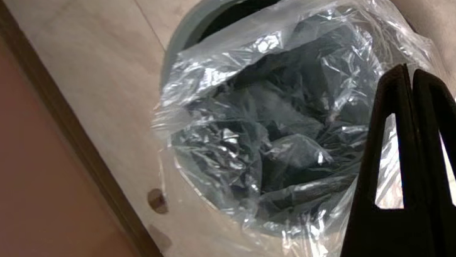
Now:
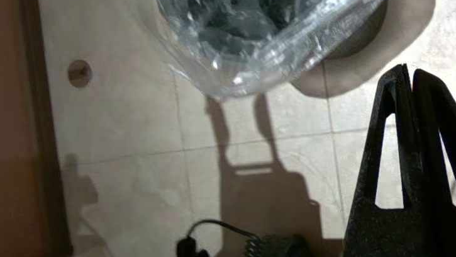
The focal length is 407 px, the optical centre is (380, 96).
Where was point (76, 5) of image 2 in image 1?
[127, 141]
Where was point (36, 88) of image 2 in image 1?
[130, 225]
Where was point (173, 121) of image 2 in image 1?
hidden
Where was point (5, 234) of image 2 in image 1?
out of view
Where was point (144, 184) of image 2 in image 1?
out of view
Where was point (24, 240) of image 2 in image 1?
out of view
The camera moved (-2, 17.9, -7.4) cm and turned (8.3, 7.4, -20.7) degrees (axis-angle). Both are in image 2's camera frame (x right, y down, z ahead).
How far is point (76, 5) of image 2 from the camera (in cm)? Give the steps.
Match in image 1: (127, 141)
Lens distortion: small
Without the rotation = (127, 141) rotated by (-8.3, -7.4, 20.7) degrees = (34, 94)
Parallax in y = 94 - 5 = 89 px
Pixels from centre = 94 - 96 = -2 px
Depth = (focal length * move down - pixels from centre * move ahead) / parallax = (407 * 17.9 - (-2) * (-7.4)) / 89 = (7285.3 - 14.8) / 89 = 7270.5 / 89 = 81.7 cm
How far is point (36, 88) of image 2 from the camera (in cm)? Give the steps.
Match in image 1: (130, 225)
Lens distortion: small
Without the rotation = (130, 225) rotated by (-8.3, -7.4, 20.7) degrees = (-9, 185)
Parallax in y = 185 - 88 = 97 px
Pixels from centre = 185 - 96 = 89 px
Depth = (focal length * move down - pixels from centre * move ahead) / parallax = (407 * 17.9 - 89 * (-7.4)) / 97 = (7285.3 - (-658.6)) / 97 = 7943.9 / 97 = 81.9 cm
